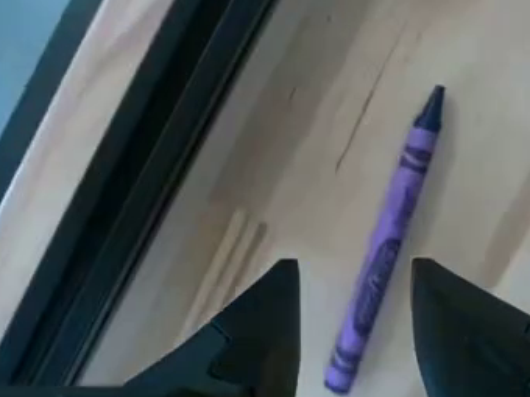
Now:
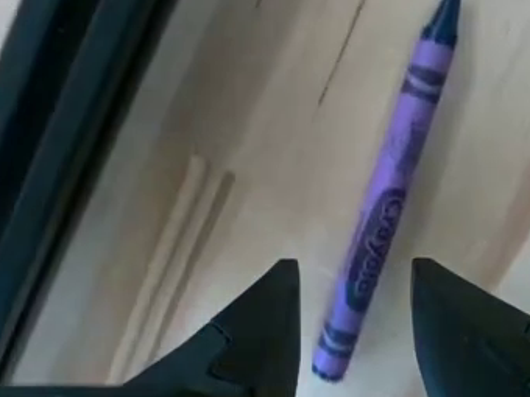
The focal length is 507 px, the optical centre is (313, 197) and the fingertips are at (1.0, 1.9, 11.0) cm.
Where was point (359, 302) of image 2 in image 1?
[363, 328]
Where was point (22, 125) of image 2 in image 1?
[114, 187]
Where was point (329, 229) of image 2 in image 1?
[340, 268]
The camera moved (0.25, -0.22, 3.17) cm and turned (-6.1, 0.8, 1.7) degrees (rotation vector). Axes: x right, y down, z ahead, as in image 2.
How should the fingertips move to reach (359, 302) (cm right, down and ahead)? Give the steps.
In image 1: (363, 328)
Lens distortion: small
Corrected for the turn = (363, 328) rotated by (6.1, -0.8, -1.7) degrees = (358, 270)
Disparity in y = 270 - 302 = -32 px
Pixels from centre = 270 - 197 = 73 px
Depth = (focal length * move down - pixels from centre * move ahead) / disparity = (507 * (-0.22) - 73 * 3.17) / (-32) = (-111.54 - 231.41) / (-32) = -342.95 / (-32) = 10.7 cm
Right of the camera = (x - centre x) * depth / focal length = (359 - 313) * 10.7 / 507 = 1.0 cm
Down from the camera = (y - centre y) * depth / focal length = (302 - 197) * 10.7 / 507 = 2.2 cm
From the fingertips = (right, down, depth) - fingertips = (1.0, 2.2, 10.7) - (1.0, 1.9, 11.0) = (0.0, 0.3, -0.3) cm
Between the fingers? yes
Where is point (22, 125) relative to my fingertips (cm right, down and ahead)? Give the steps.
In image 1: (114, 187)
Lens distortion: small
Corrected for the turn = (114, 187) rotated by (6.1, -0.8, -1.7) degrees = (103, 139)
Disparity in x = 103 - 22 = 81 px
Pixels from centre = 103 - 313 = -210 px
Depth = (focal length * move right - pixels from centre * move ahead) / disparity = (507 * 0.25 - (-210) * 3.17) / 81 = (126.75 - (-665.7)) / 81 = 792.45 / 81 = 9.8 cm
Right of the camera = (x - centre x) * depth / focal length = (22 - 313) * 9.8 / 507 = -5.6 cm
Down from the camera = (y - centre y) * depth / focal length = (125 - 197) * 9.8 / 507 = -1.4 cm
From the fingertips = (right, down, depth) - fingertips = (-5.6, -1.4, 9.8) - (1.0, 1.9, 11.0) = (-6.6, -3.3, -1.2) cm
Between the fingers? no
